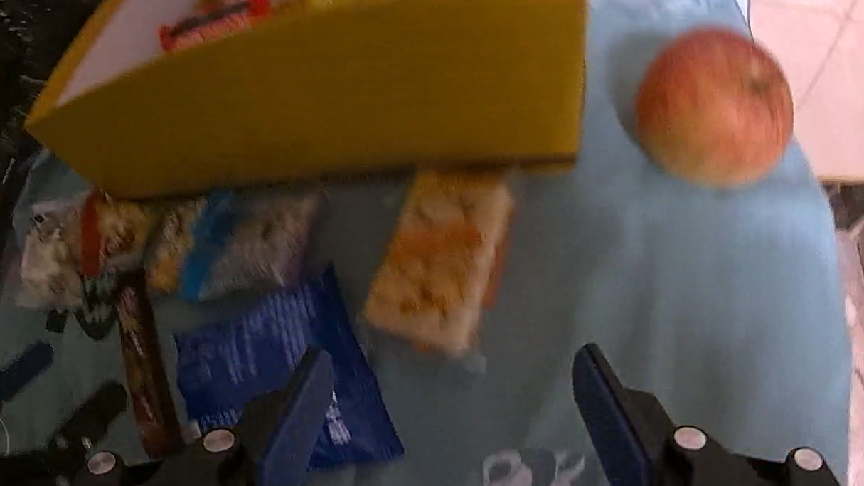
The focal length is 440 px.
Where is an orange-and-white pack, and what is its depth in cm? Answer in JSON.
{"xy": [435, 266], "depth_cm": 17.9}
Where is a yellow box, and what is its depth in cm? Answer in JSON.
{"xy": [333, 75], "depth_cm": 15.4}
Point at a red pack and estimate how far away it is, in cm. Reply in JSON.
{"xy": [216, 21], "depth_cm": 23.6}
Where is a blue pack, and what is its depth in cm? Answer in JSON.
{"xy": [279, 358], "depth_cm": 17.3}
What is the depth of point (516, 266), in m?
0.20
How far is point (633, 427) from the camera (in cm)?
7.7
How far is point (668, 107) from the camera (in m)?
0.17
